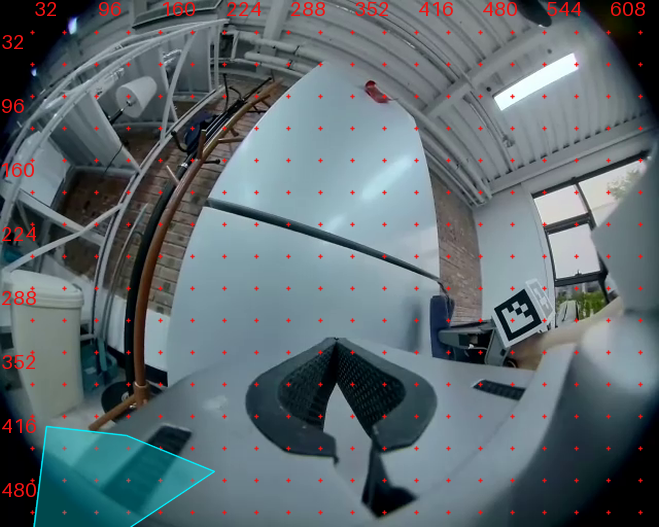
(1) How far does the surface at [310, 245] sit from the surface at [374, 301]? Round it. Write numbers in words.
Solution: Fourteen centimetres.
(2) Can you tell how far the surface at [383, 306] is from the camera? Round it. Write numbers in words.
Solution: Twenty-six centimetres.
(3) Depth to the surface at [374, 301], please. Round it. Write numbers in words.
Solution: Twenty-five centimetres.
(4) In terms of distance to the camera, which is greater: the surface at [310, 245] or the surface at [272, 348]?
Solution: The surface at [310, 245].
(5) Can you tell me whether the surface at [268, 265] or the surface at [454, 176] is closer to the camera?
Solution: The surface at [268, 265].
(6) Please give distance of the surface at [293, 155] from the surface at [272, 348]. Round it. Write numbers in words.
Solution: Thirty centimetres.
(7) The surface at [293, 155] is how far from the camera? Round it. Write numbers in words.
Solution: Twenty-three centimetres.
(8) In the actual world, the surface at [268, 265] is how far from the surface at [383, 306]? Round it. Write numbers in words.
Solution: Twenty centimetres.
